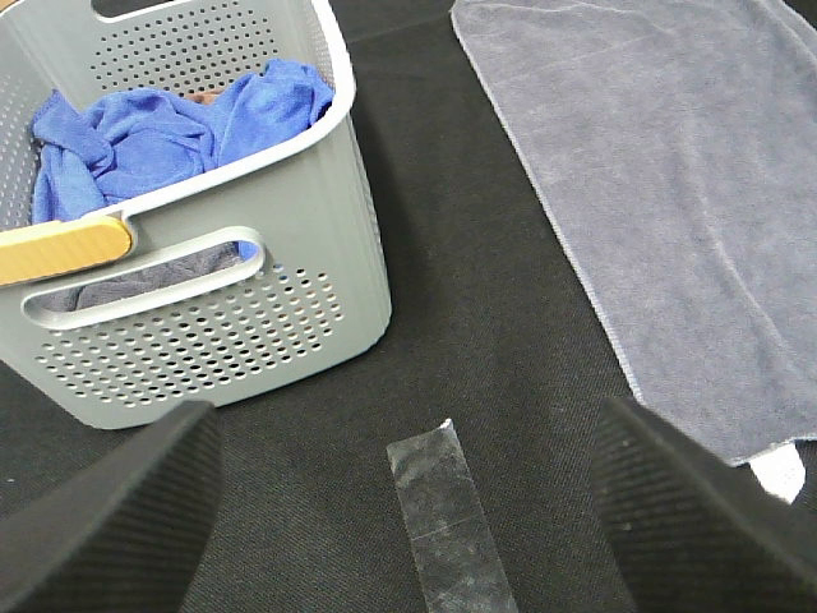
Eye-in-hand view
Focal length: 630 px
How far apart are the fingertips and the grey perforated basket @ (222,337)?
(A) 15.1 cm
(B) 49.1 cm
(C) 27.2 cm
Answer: C
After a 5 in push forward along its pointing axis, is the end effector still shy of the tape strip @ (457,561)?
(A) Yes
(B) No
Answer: A
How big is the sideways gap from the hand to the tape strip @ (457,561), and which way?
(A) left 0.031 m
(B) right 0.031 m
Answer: B
